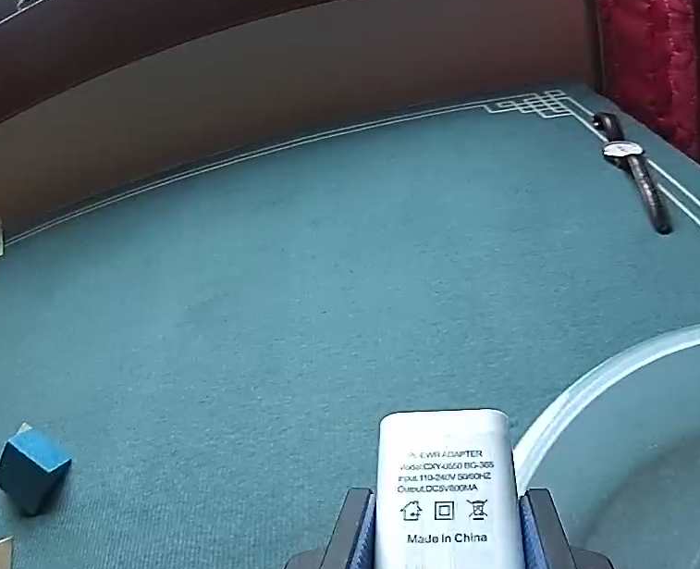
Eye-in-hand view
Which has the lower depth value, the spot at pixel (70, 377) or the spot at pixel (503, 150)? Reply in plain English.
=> The nearer one is the spot at pixel (70, 377).
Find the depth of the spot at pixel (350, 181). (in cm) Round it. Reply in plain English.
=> It's about 44 cm away.
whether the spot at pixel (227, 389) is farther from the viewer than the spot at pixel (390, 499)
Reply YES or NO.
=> YES
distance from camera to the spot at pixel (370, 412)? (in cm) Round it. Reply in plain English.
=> Around 24 cm.
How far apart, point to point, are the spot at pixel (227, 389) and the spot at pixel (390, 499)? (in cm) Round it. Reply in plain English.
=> They're about 19 cm apart.
